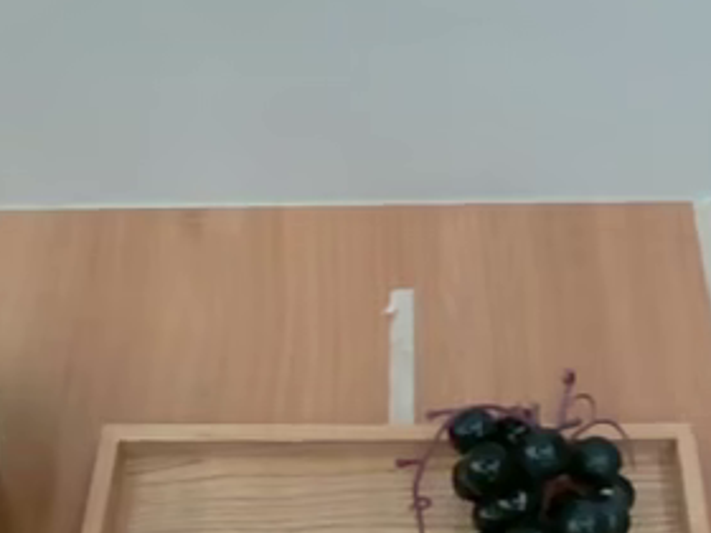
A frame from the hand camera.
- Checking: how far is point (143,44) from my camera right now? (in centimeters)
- 46.7cm.
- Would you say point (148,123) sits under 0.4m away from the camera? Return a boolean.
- False
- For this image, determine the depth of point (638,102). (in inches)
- 18.8in.
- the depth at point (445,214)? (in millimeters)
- 533mm.
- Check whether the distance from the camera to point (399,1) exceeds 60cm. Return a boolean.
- False
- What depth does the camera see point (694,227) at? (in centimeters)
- 51.5cm.
